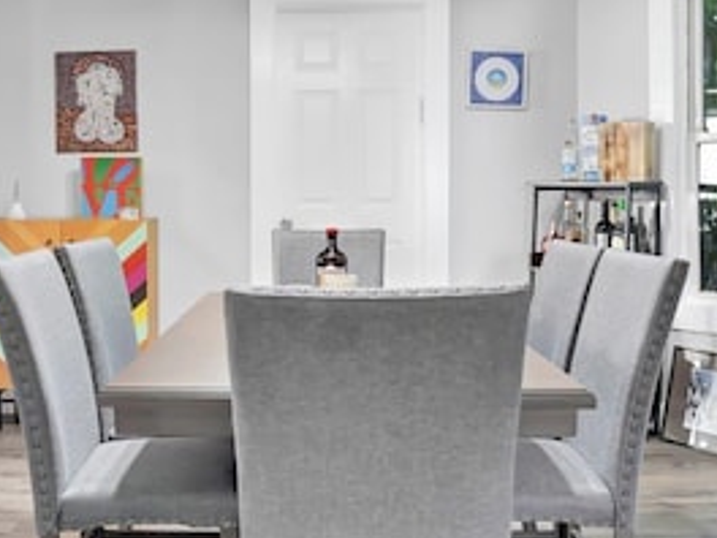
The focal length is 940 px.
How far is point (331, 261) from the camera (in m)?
3.008
